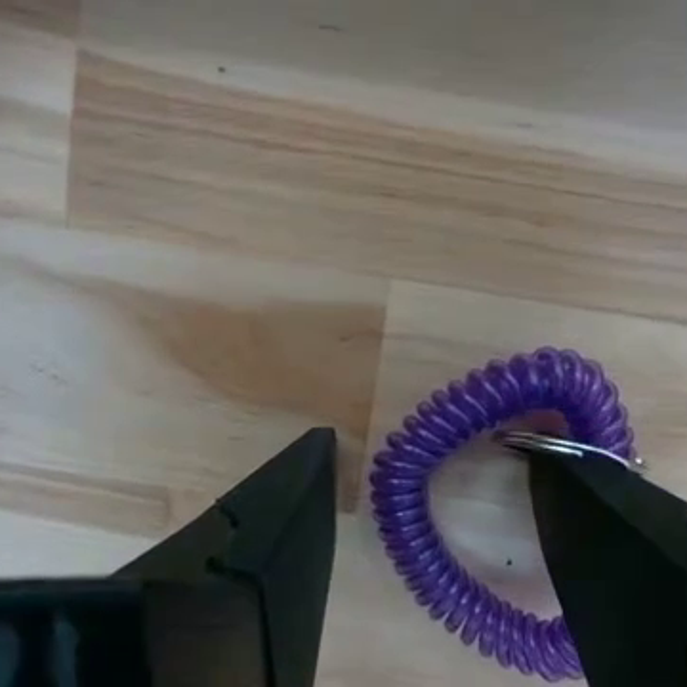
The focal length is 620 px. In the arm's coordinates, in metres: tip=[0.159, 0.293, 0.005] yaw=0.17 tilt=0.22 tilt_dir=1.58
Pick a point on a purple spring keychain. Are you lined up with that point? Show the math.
Purple spring keychain: at (485, 500)
Where the gripper would land: (441, 455)
Offset right in the image ≈ 0.009 m
Offset up in the image ≈ -0.011 m
Image right, in the arm's axes = (cos(yaw), sin(yaw)) = (cos(0.17), sin(0.17)) = (0.986, 0.169)
Image up, in the arm's axes = (-sin(yaw), cos(yaw)) = (-0.169, 0.986)
Move = offset right * image right + offset up * image up = 0.009 * (0.986, 0.169) + (-0.011) * (-0.169, 0.986) = (0.011, -0.009) m
Target = tip + move = (0.159, 0.293) + (0.011, -0.009) = (0.170, 0.284) m
Distance to move = sqrt(0.011^2 + (-0.009)^2) = 0.014 m
Lined up (within 0.02 m)? 0.014 < 0.02, so yes
